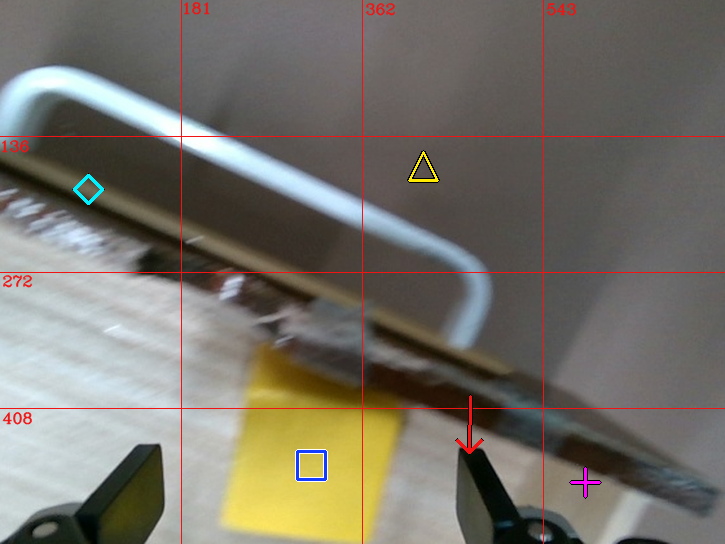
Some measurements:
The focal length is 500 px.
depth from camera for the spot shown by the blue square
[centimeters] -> 16.0 cm
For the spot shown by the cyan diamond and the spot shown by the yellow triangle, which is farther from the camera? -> the spot shown by the yellow triangle
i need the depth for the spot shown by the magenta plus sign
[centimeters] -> 19.2 cm
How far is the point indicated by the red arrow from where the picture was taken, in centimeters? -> 14.1 cm
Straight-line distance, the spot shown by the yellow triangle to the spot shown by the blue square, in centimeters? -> 19.7 cm
